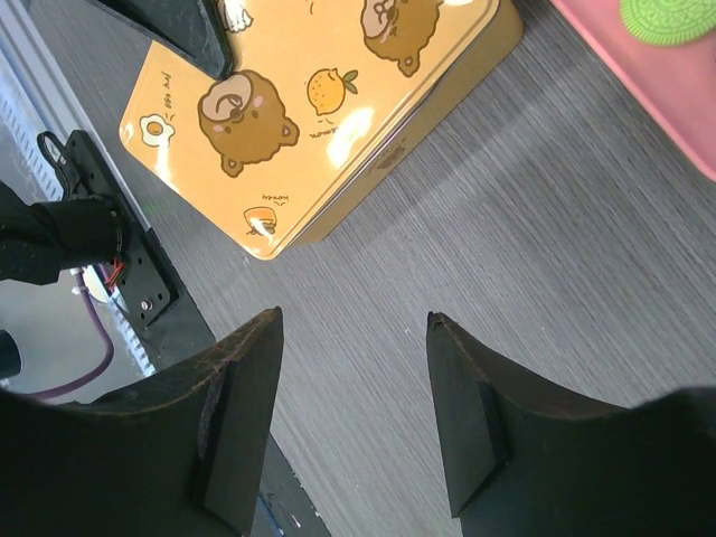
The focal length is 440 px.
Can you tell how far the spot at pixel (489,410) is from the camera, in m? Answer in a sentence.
The distance from the camera to the spot at pixel (489,410) is 0.076 m.
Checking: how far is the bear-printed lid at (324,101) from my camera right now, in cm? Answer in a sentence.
The distance between the lens and the bear-printed lid at (324,101) is 20.8 cm.
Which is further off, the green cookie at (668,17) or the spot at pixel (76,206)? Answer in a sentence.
Checking the green cookie at (668,17) against the spot at pixel (76,206), the farther from the camera turns out to be the spot at pixel (76,206).
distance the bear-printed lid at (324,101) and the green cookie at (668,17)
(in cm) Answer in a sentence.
Between the bear-printed lid at (324,101) and the green cookie at (668,17), the distance is 15.2 cm.
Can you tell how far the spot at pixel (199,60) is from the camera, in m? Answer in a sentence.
From the viewpoint of this photo, the spot at pixel (199,60) is 0.204 m away.
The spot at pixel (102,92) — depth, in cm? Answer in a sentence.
The distance between the lens and the spot at pixel (102,92) is 40.8 cm.
